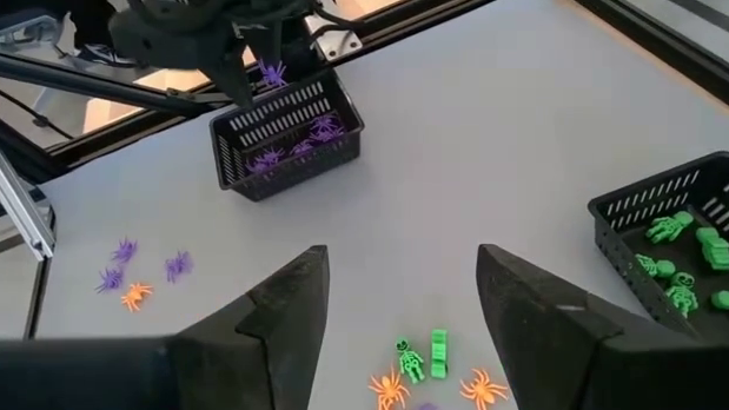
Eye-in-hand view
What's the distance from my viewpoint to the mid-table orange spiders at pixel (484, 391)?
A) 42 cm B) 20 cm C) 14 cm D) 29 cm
D
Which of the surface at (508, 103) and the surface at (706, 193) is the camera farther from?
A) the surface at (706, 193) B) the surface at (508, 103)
B
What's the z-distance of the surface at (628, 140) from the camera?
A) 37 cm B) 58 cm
A
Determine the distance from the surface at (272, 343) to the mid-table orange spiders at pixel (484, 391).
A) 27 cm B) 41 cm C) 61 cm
A
